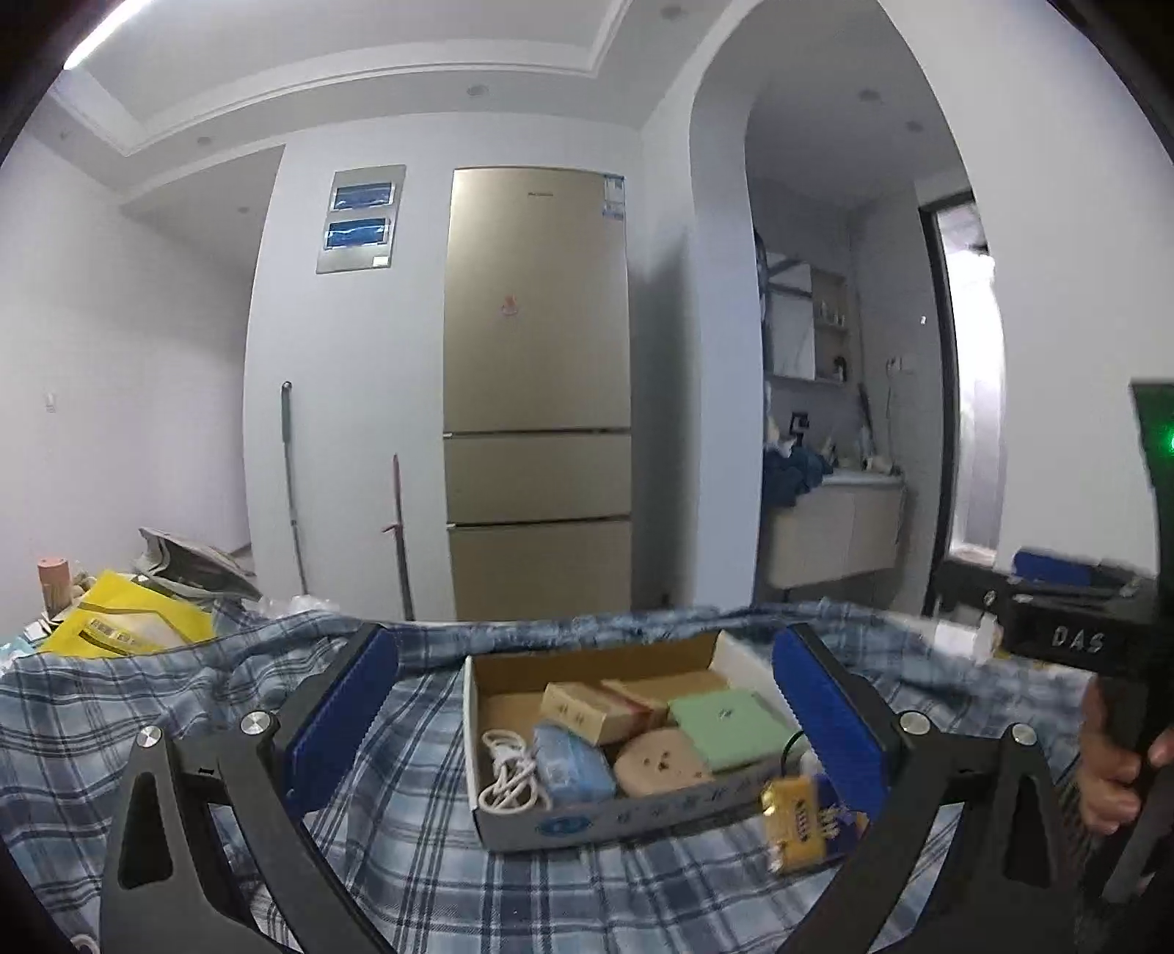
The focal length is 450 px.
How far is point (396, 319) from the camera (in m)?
1.538
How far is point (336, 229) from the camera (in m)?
1.412
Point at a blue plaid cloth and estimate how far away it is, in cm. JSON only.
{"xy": [397, 833], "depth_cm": 19.7}
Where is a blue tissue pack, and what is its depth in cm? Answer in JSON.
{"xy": [572, 770], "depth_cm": 24.1}
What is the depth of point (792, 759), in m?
0.228
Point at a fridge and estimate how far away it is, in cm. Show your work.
Position in the image: (536, 273)
Edge pixels: (443, 394), (629, 392)
Size in pixels = sqrt((629 - 443)^2 + (394 - 392)^2) = 186 px
Actual size ≈ 51.6 cm
Distance = focal length * actual size / size in pixels = 450 * 51.6 / 186 = 124.8 cm
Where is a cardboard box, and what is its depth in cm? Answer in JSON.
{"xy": [503, 687], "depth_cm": 36.6}
